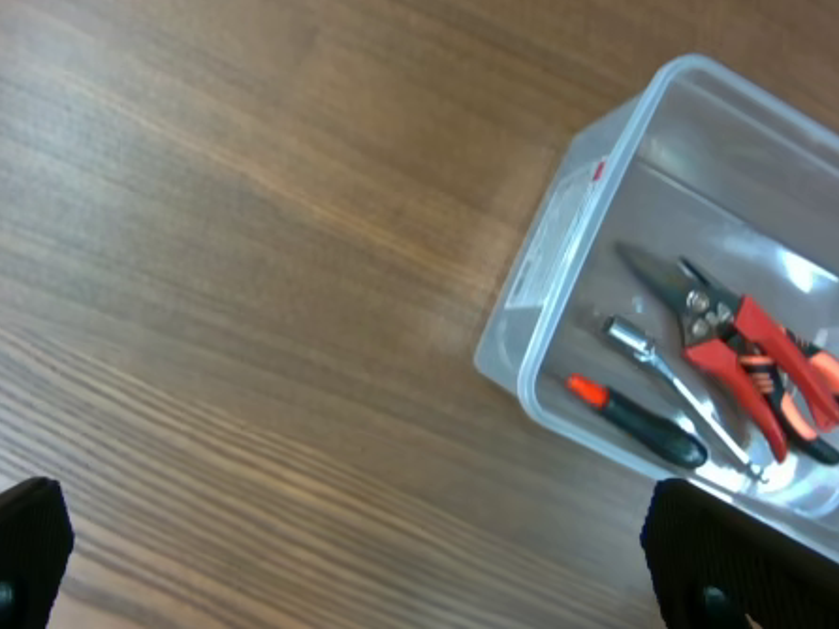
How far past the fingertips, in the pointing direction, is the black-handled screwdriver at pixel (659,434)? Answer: roughly 21.8 cm
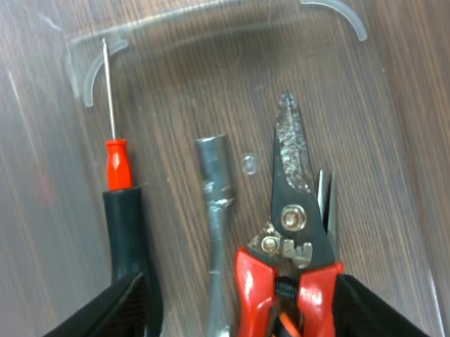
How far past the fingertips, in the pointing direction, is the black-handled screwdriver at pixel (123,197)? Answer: roughly 6.0 cm
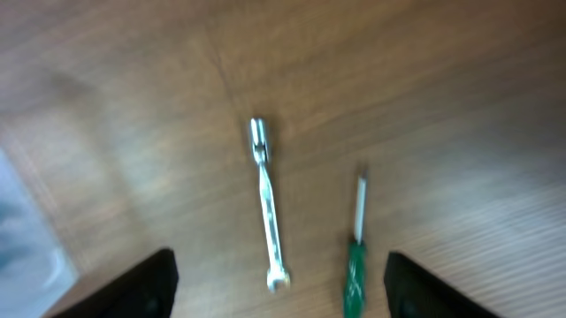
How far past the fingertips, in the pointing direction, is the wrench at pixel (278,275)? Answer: roughly 11.2 cm
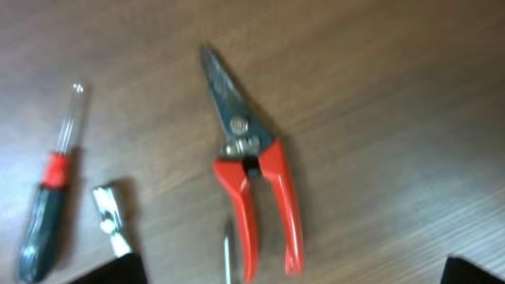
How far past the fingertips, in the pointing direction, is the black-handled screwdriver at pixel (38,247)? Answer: roughly 9.4 cm
